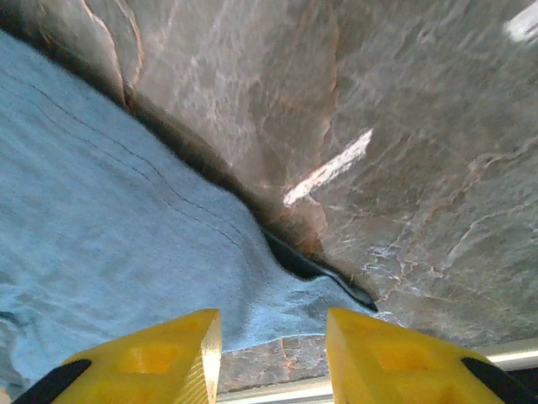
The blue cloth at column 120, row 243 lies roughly 0.078m from the fingertips.
